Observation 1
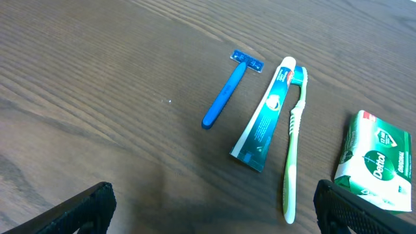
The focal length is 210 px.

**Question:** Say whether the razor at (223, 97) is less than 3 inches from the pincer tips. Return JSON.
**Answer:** {"answer": false}

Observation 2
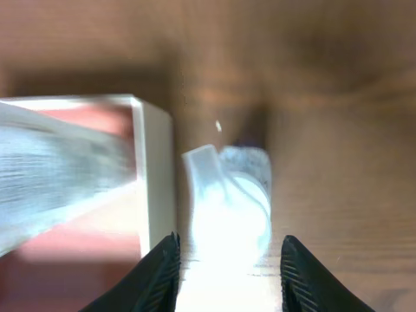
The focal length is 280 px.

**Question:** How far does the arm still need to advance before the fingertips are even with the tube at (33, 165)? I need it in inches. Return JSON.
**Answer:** {"answer_in": 1.7}

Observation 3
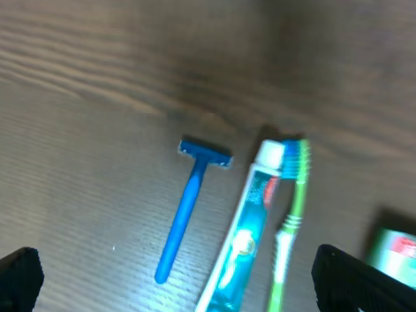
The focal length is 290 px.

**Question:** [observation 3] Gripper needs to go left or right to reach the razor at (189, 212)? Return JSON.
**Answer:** {"answer": "right"}

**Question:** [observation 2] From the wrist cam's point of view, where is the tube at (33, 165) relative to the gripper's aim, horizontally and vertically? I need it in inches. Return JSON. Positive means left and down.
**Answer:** {"left_in": 3.6, "down_in": -0.5}

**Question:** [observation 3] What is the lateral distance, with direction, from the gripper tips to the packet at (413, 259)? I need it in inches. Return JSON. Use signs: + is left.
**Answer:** {"left_in": -6.2}

